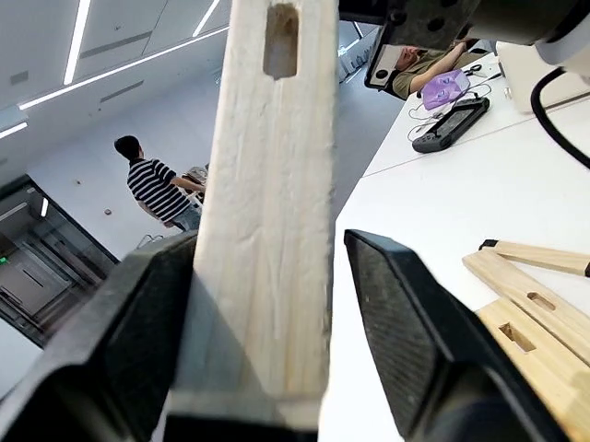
Distance of point (565,279) from the lens?
a. 39.0 cm b. 10.9 cm c. 25.5 cm d. 16.7 cm
c.
Distance of point (435,122) from the lens?
a. 72.7 cm b. 28.1 cm c. 116.9 cm d. 45.2 cm
a.
Distance of point (578,397) from the lens?
a. 8.8 cm b. 4.5 cm c. 17.5 cm d. 2.2 cm
c.
Distance of point (541,378) from the lens?
a. 19.5 cm b. 39.6 cm c. 80.2 cm
a.
Distance of point (507,129) from the lens?
a. 53.2 cm b. 77.0 cm c. 111.4 cm d. 36.8 cm
a.
